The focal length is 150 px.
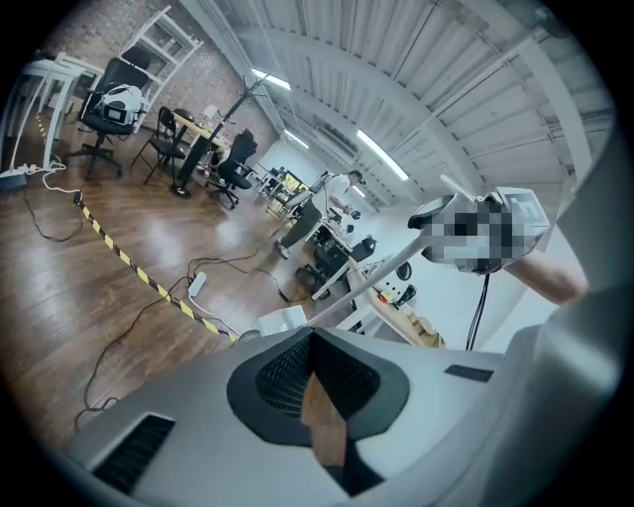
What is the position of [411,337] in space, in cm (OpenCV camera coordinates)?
(75.4, 68.2, 91.2)

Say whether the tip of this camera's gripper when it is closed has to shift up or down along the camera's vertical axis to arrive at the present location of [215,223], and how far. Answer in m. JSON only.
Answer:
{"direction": "up", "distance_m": 0.351}

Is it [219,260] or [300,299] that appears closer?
[219,260]

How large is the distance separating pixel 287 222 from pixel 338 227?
151.6 cm

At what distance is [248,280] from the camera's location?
4.357 ft

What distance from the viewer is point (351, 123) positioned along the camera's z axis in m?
2.863

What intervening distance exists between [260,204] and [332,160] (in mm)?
3187

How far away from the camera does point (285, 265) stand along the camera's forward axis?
2142 mm

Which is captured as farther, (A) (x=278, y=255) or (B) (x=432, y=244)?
(A) (x=278, y=255)

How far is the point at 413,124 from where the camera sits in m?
1.720

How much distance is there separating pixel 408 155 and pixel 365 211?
112.58 inches

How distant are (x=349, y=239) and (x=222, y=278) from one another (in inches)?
134.11

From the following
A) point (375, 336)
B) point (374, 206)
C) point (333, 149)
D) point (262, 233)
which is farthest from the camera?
point (374, 206)

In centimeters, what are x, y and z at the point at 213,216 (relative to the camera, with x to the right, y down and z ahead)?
(-126.0, -40.2, 168.1)

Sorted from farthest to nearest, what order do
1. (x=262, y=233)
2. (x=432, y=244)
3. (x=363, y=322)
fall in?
(x=262, y=233) → (x=363, y=322) → (x=432, y=244)

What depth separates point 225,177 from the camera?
2062 mm

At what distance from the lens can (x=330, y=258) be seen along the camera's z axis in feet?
7.016

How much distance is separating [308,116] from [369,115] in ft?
7.708

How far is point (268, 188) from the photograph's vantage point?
4.918 meters

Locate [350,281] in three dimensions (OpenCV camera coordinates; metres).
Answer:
(0.919, 0.828, 3.520)

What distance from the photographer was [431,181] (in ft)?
8.336

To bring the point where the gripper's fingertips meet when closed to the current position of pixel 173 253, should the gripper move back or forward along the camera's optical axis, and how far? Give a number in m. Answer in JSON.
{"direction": "forward", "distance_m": 0.775}

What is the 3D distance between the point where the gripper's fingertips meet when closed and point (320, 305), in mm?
1981

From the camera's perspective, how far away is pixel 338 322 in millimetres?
1895

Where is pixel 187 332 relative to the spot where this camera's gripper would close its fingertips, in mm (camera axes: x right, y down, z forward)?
(-692, 412, 501)

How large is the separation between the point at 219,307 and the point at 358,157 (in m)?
5.247

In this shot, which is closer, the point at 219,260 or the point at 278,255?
the point at 219,260
